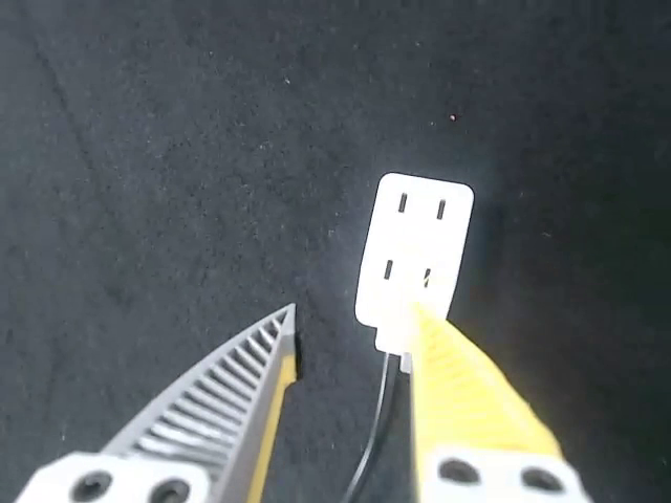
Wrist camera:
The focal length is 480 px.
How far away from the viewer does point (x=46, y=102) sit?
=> 21.1 cm, roughly.
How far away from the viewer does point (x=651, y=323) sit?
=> 15.1 cm, roughly.
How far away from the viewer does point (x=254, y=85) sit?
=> 18.7 cm, roughly.
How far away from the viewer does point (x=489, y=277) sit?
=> 16.3 cm, roughly.
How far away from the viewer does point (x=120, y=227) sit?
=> 20.0 cm, roughly.
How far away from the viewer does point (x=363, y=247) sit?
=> 17.4 cm, roughly.
